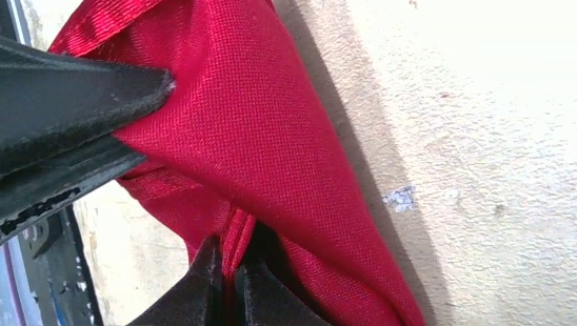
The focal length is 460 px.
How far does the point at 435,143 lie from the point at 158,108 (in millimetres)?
60

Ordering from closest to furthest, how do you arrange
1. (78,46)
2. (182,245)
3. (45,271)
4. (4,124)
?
(4,124) < (78,46) < (182,245) < (45,271)

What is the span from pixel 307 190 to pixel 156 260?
13.1cm

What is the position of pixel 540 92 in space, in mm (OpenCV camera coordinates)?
(45, -13, 89)

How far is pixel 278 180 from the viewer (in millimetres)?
94

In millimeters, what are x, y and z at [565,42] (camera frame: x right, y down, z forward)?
(48, -21, 86)

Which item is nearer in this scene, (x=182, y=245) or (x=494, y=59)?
(x=494, y=59)

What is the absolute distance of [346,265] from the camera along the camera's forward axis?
0.101 metres

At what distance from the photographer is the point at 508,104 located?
0.093 m

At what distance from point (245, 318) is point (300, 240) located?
0.079 ft

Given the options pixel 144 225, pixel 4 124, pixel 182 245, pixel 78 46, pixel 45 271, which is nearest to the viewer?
pixel 4 124

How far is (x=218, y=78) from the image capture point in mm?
92

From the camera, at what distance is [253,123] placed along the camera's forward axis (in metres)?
0.093

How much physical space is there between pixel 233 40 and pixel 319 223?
42 mm

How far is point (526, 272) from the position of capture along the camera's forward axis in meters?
0.093

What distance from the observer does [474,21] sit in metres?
0.097

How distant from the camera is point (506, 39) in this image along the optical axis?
0.305 ft

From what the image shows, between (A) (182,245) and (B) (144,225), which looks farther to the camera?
(B) (144,225)

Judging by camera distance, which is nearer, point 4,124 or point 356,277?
point 4,124

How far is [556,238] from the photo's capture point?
0.089 meters

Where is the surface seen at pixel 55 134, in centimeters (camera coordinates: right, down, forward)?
(-4.3, -0.5, 8.0)

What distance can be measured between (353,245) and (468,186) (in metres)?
0.027
